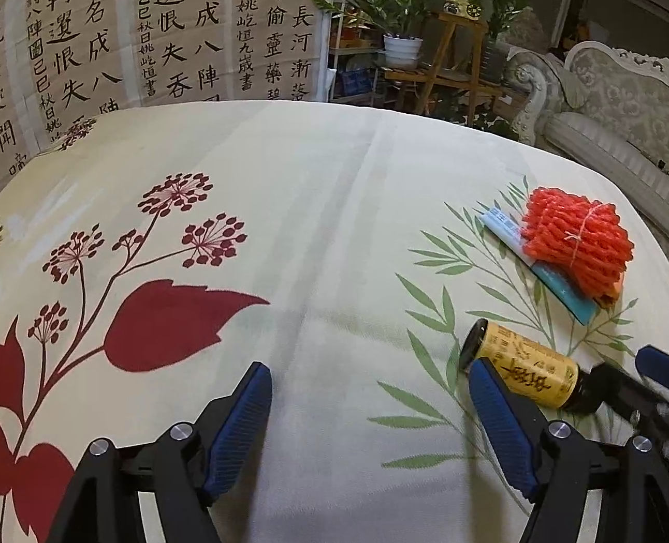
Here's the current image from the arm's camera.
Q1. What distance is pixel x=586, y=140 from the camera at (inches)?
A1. In this image, the depth of pixel x=586, y=140 is roughly 41.2 in.

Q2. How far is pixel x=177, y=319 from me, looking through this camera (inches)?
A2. The distance from the camera to pixel x=177, y=319 is 5.4 in.

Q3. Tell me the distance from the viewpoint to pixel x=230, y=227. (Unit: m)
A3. Relative to the camera, pixel x=230, y=227 sits at a depth of 0.181 m.

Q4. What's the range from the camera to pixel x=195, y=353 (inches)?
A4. From where the picture was taken, pixel x=195, y=353 is about 5.0 in away.

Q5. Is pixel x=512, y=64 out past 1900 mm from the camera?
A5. No.

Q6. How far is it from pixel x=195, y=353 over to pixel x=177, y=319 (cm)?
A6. distance from pixel x=195, y=353 to pixel x=177, y=319 is roughly 2.2 cm

